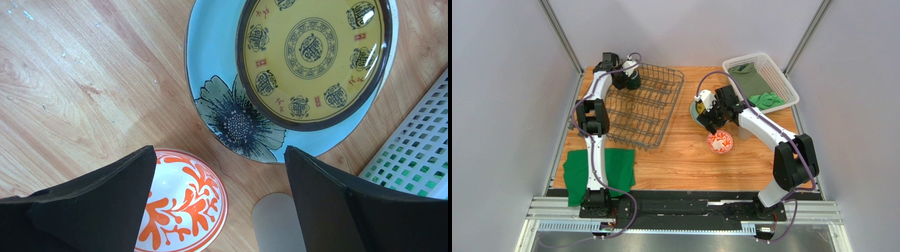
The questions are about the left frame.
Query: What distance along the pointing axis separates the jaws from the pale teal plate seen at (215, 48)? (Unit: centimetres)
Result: Roughly 9.0 centimetres
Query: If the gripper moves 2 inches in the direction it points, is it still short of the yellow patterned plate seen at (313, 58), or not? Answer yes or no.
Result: Yes
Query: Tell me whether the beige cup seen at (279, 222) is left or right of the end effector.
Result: Right
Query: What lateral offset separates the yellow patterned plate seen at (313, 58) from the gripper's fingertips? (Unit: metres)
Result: 0.088 metres right
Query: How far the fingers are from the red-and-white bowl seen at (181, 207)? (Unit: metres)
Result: Roughly 0.125 metres
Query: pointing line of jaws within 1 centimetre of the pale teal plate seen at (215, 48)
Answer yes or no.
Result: No
